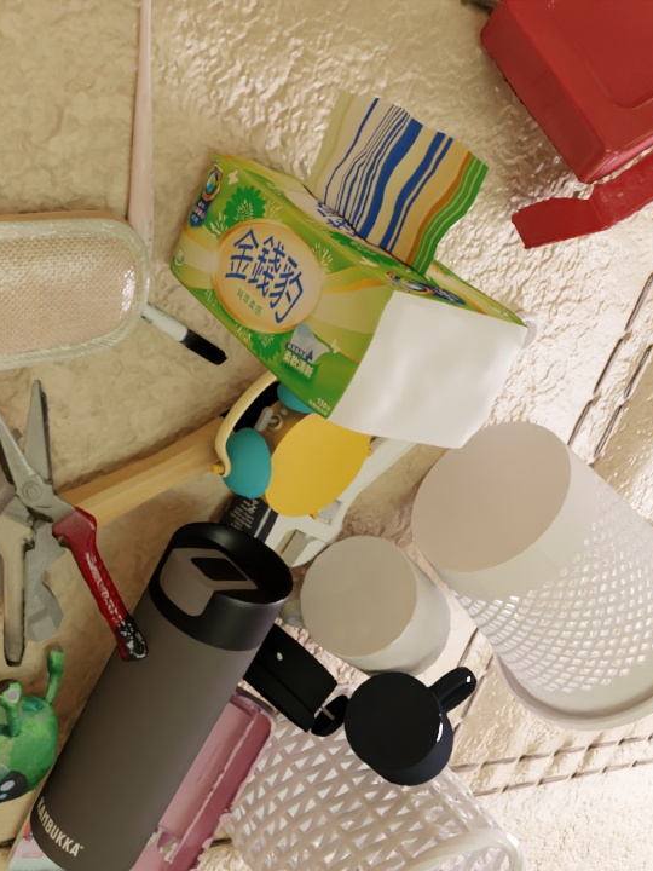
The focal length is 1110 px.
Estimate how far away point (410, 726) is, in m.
0.80
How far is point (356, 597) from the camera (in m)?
0.80
